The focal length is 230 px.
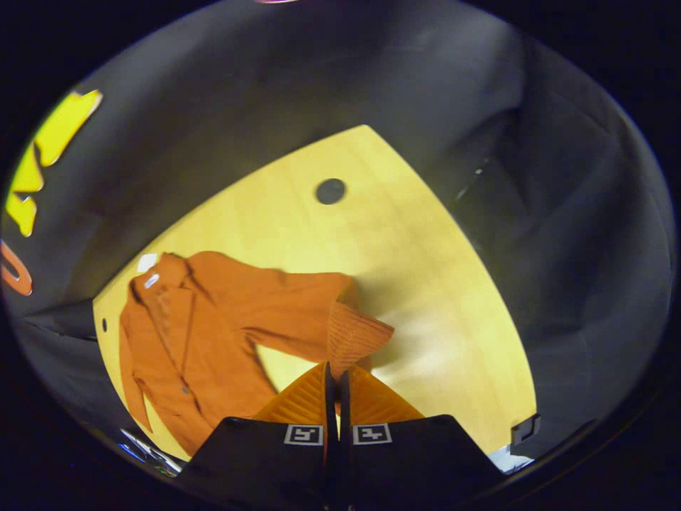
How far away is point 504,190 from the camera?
1.694ft

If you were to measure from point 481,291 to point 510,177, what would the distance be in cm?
47.5

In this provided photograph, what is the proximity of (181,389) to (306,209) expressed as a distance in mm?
452

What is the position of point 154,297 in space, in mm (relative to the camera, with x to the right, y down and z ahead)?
(-411, 101, 370)

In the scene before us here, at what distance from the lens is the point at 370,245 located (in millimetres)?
312

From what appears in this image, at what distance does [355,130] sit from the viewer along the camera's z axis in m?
0.403

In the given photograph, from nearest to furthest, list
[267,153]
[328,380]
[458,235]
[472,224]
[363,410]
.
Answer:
[363,410] → [328,380] → [458,235] → [267,153] → [472,224]

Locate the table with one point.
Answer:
[421,299]

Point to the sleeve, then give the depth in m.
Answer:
(286, 305), 0.311 m

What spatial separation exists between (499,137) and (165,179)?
792 mm

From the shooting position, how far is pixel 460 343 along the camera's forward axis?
23.9 centimetres

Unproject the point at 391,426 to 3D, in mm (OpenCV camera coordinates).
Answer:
(19, 71, 60)

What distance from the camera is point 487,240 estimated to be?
0.647m

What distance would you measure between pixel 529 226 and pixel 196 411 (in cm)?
90.6

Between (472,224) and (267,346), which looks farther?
(472,224)

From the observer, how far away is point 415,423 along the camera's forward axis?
0.194 ft

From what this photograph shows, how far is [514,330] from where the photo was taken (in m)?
0.224

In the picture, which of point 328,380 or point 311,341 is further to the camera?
point 311,341

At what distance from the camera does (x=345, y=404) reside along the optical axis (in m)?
0.085
